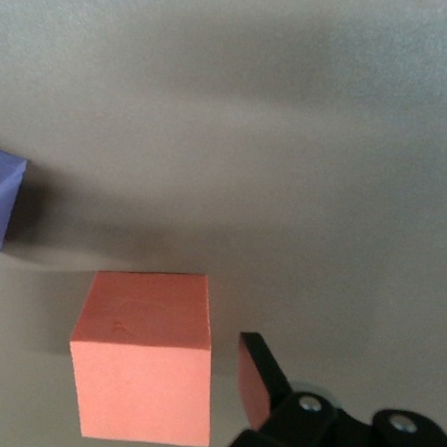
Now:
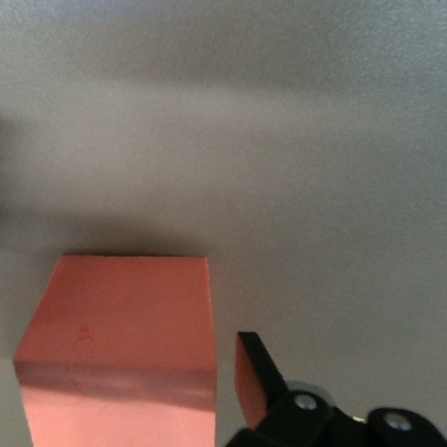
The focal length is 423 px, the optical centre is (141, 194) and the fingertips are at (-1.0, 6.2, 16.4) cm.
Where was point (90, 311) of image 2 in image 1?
[122, 310]
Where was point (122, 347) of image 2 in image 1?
[145, 335]
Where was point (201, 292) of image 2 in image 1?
[202, 299]
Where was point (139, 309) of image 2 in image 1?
[157, 310]
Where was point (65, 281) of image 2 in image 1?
[102, 289]
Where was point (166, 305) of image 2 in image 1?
[177, 308]
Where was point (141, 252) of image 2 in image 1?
[158, 271]
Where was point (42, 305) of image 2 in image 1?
[87, 305]
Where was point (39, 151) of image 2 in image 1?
[84, 193]
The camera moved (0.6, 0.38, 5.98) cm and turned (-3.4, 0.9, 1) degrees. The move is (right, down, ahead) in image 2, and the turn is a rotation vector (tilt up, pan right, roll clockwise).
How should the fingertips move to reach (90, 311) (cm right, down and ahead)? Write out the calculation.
Match in image 1: (122, 310)
Lens distortion: small
Without the rotation = (122, 310) rotated by (3.4, -0.9, -1) degrees = (117, 284)
Parallax in x = 117 - 90 = 27 px
Pixels from centre = 117 - 141 = -24 px
Depth = (focal length * move right - pixels from centre * move ahead) / parallax = (423 * 0.6 - (-24) * 5.98) / 27 = (253.8 - (-143.52)) / 27 = 397.32 / 27 = 14.7 cm
Right of the camera = (x - centre x) * depth / focal length = (90 - 141) * 14.7 / 423 = -1.8 cm
Down from the camera = (y - centre y) * depth / focal length = (311 - 194) * 14.7 / 423 = 4.1 cm
Offset = (right, down, depth) - fingertips = (-1.8, 4.1, 14.7) - (-1.0, 6.2, 16.4) = (-0.8, -2.1, -1.7) cm
If I closed now, would that point be between the fingertips? no
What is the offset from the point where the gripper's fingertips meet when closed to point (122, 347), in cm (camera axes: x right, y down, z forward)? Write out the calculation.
Match in image 1: (145, 335)
Lens distortion: small
Without the rotation = (145, 335) rotated by (3.4, -0.9, -1) degrees = (141, 308)
Parallax in y = 308 - 347 = -39 px
Pixels from centre = 308 - 194 = 114 px
Depth = (focal length * move down - pixels from centre * move ahead) / parallax = (423 * 0.38 - 114 * 5.98) / (-39) = (160.74 - 681.72) / (-39) = -520.98 / (-39) = 13.4 cm
Right of the camera = (x - centre x) * depth / focal length = (122 - 141) * 13.4 / 423 = -0.6 cm
Down from the camera = (y - centre y) * depth / focal length = (347 - 194) * 13.4 / 423 = 4.8 cm
Offset = (right, down, depth) - fingertips = (-0.6, 4.8, 13.4) - (-1.0, 6.2, 16.4) = (0.4, -1.4, -3.0) cm
If I closed now, would that point be between the fingertips? maybe
